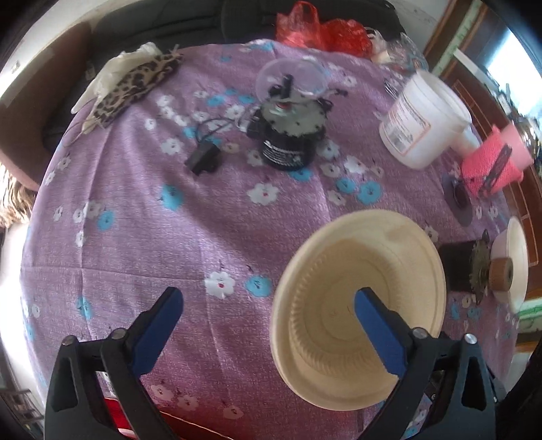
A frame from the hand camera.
<question>Could you check which is nearer to the camera, the spot at (204, 326) or the spot at (136, 200)?</question>
<answer>the spot at (204, 326)</answer>
<question>Nearer to camera: the spot at (437, 155), or the spot at (97, 275)?</question>
<answer>the spot at (97, 275)</answer>
<question>What's the additional depth of the spot at (320, 145) compared with the spot at (297, 346) in inches? Round it. Don't use digits.</question>
<answer>three inches</answer>
<question>Say the depth of the spot at (425, 321). (in inches) Round it. Don't use digits.</question>
<answer>five inches</answer>
<question>Give me the direct distance from the spot at (425, 321) to the spot at (437, 155). (in inches) Round it. Don't use digits.</question>
<answer>eight inches</answer>
